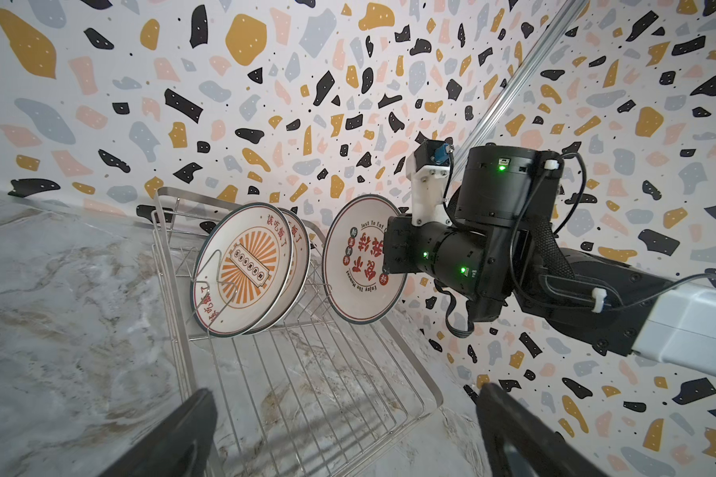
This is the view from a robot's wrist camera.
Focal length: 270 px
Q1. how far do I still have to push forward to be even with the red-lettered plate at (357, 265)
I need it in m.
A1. 0.326m from the fingertips.

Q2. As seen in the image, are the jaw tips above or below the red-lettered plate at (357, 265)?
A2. In the image, the jaw tips are below the red-lettered plate at (357, 265).

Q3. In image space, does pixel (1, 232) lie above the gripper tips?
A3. Yes.

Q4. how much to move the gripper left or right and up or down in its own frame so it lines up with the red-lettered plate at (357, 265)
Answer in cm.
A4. The gripper should go 1.9cm to the right and 13.9cm down.

